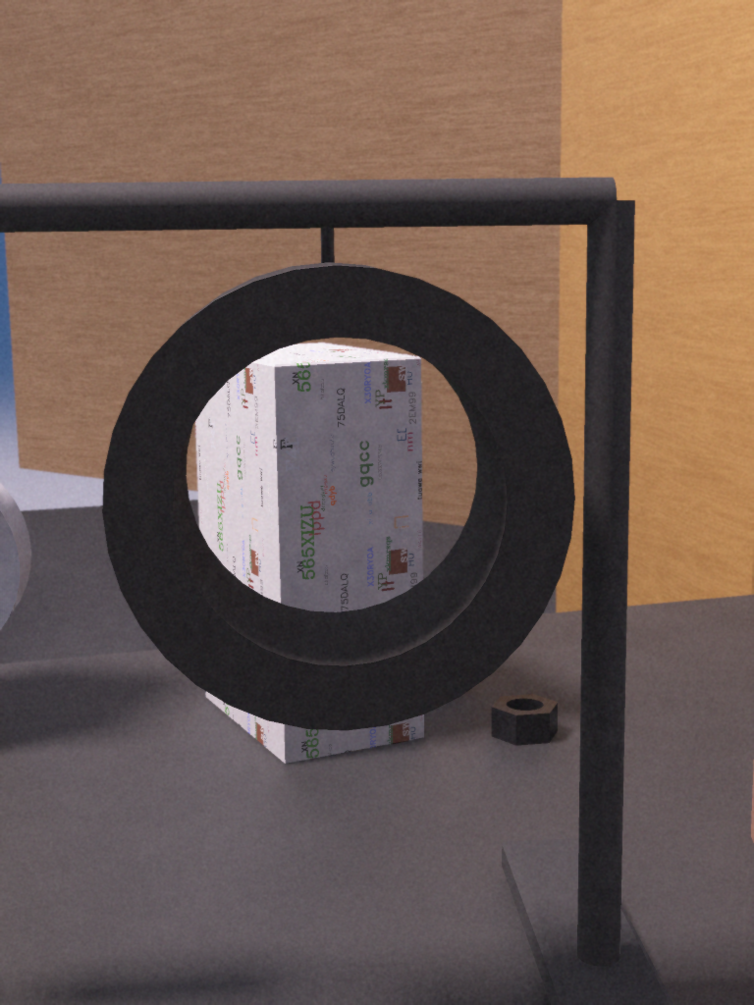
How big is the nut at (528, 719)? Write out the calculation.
Actual size ≈ 2.8 cm
Endpoints: (492, 719), (557, 719)
Size in pixels = 557 - 492 = 65 px
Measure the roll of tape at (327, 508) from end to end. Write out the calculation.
Actual size ≈ 10.7 cm
Endpoints: (172, 663), (504, 332)
Size in pixels = √((504 - 172)² + (663 - 332)²) = 469 px
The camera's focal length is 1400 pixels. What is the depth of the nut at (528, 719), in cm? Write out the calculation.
Depth = focal length · actual size / size in pixels = 1400 · 2.8 / 65 = 60.3 cm
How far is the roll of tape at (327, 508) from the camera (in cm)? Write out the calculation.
Depth = focal length · actual size / size in pixels = 1400 · 10.7 / 469 = 31.9 cm
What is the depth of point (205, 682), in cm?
32.3
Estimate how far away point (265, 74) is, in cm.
481.4
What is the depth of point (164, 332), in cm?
529.9
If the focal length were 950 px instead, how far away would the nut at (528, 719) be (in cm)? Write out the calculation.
Depth = focal length · actual size / size in pixels = 950 · 2.8 / 65 = 40.9 cm
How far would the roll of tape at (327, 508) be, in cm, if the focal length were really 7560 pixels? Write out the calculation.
Depth = focal length · actual size / size in pixels = 7560 · 10.7 / 469 = 172.5 cm
